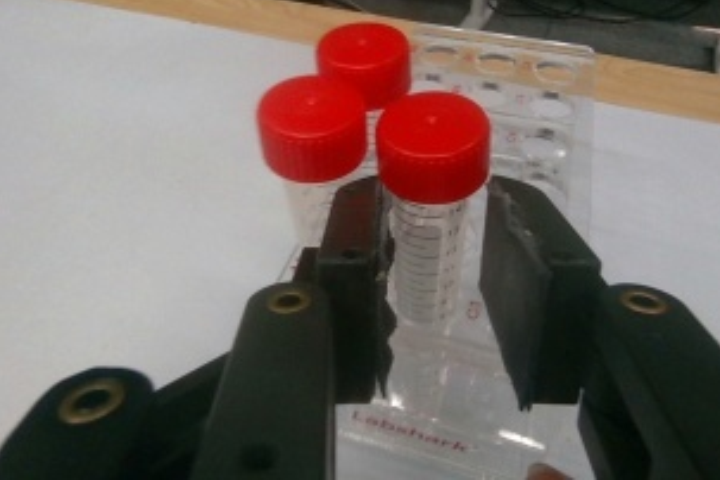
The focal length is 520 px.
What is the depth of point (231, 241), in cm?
23.7
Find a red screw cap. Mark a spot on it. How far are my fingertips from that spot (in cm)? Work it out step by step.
Where the fingertips would meet: pixel (424, 224), depth: about 11.2 cm
Red screw cap: pixel (362, 53), depth: about 10.8 cm
Forward = object depth - fingertip depth = 10.8 - 11.2 = -0.4 cm
Right of the fingertips: about -1.3 cm
Down from the fingertips: about -3.6 cm
Total distance = sqrt(forward^2 + right^2 + down^2) = sqrt((-0.4)^2 + (-1.3)^2 + (-3.6)^2) = 3.8 cm
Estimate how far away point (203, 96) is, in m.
0.321
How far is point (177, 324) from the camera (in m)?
0.207
